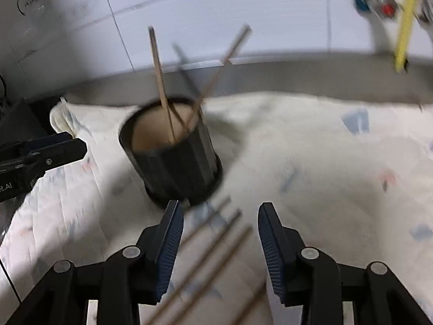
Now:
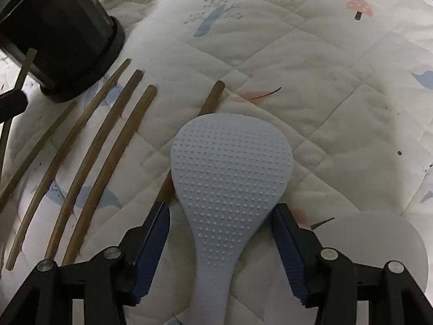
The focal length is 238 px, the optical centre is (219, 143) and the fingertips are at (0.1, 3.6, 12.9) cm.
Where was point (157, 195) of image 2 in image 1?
[250, 296]
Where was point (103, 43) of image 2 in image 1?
[210, 177]
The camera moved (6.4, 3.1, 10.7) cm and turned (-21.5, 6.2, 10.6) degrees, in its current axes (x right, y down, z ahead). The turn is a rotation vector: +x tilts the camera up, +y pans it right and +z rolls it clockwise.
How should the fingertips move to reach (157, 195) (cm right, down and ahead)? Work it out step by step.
Match in image 1: (250, 296)
Lens distortion: too large to triangulate
Estimated depth ≈ 13.9 cm
Right of the camera ≈ -3.8 cm
Down from the camera ≈ 3.2 cm
Offset = (right, down, depth) - fingertips = (-3.8, 3.2, 13.9) - (0.1, 3.6, 12.9) = (-3.9, -0.4, 1.0) cm
Would closing now pinch that exact spot? maybe
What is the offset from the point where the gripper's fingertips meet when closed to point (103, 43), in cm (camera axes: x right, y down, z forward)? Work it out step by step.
Match in image 1: (210, 177)
Lens distortion: too large to triangulate
Estimated depth ≈ 18.8 cm
Right of the camera ≈ -10.9 cm
Down from the camera ≈ -9.3 cm
Offset = (right, down, depth) - fingertips = (-10.9, -9.3, 18.8) - (0.1, 3.6, 12.9) = (-11.0, -12.9, 5.9) cm
Would closing now pinch that exact spot? no
